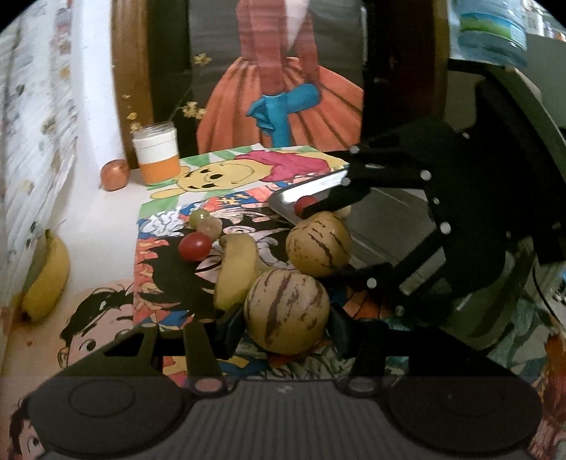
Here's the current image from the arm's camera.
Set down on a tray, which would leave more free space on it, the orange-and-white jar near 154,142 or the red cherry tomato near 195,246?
the red cherry tomato

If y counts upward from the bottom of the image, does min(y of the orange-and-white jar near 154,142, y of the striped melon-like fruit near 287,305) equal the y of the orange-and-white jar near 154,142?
no

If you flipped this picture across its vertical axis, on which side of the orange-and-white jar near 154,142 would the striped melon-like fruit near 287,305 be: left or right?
left

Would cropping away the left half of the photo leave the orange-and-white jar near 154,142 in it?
no

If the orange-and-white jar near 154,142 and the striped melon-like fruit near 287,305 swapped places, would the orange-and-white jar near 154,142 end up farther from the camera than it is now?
no

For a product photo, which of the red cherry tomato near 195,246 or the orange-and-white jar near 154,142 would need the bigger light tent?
the orange-and-white jar

